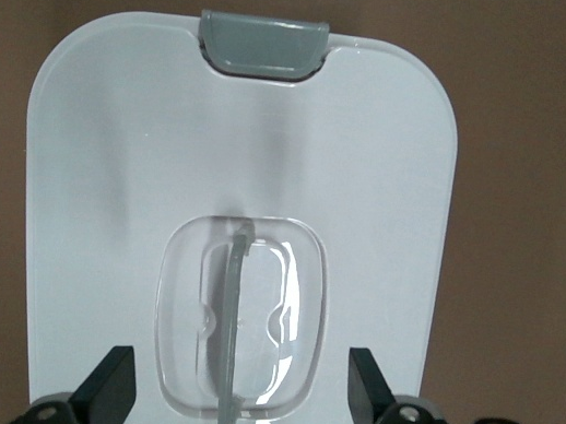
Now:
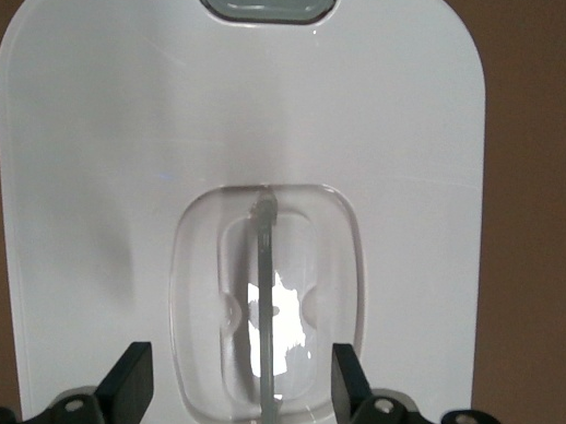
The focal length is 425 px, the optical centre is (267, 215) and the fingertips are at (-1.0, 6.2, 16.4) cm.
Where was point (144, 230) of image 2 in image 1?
[141, 243]
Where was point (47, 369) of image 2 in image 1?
[51, 353]
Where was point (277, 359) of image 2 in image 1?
[243, 363]
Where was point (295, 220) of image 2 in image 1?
[270, 248]
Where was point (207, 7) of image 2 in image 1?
[208, 62]
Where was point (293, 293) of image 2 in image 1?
[261, 310]
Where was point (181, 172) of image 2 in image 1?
[176, 199]
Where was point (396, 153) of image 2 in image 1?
[367, 198]
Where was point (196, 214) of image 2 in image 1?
[185, 236]
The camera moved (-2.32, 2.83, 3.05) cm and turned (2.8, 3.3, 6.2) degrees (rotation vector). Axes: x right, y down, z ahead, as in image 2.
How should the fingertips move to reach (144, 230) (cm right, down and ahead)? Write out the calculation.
Same point in image 1: (141, 243)
Lens distortion: small
Without the rotation = (141, 243) rotated by (-2.8, -3.3, -6.2) degrees = (118, 280)
Disparity in y = 280 - 230 = 50 px
Pixels from centre = 280 - 215 = 65 px
Depth = (focal length · move down - pixels from centre · move ahead) / disparity = (425 · 2.83 - 65 · 3.05) / 50 = (1202.75 - 198.25) / 50 = 1004.5 / 50 = 20.1 cm
Right of the camera = (x - centre x) · depth / focal length = (144 - 267) · 20.1 / 425 = -5.8 cm
Down from the camera = (y - centre y) · depth / focal length = (230 - 215) · 20.1 / 425 = 0.7 cm
From the fingertips = (right, down, depth) - fingertips = (-5.8, 0.7, 20.1) - (-1.0, 6.2, 16.4) = (-4.8, -5.5, 3.7) cm
Between the fingers? no
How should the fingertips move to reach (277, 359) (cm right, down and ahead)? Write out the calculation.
Same point in image 1: (243, 363)
Lens distortion: small
Without the rotation = (243, 363) rotated by (-2.8, -3.3, -6.2) degrees = (235, 390)
Disparity in x = 235 - 277 = -42 px
Pixels from centre = 235 - 267 = -32 px
Depth = (focal length · move right - pixels from centre · move ahead) / disparity = (425 · (-2.32) - (-32) · 3.05) / (-42) = (-986 - (-97.6)) / (-42) = -888.4 / (-42) = 21.2 cm
Right of the camera = (x - centre x) · depth / focal length = (277 - 267) · 21.2 / 425 = 0.5 cm
Down from the camera = (y - centre y) · depth / focal length = (359 - 215) · 21.2 / 425 = 7.2 cm
From the fingertips = (right, down, depth) - fingertips = (0.5, 7.2, 21.2) - (-1.0, 6.2, 16.4) = (1.5, 1.0, 4.8) cm
Between the fingers? no
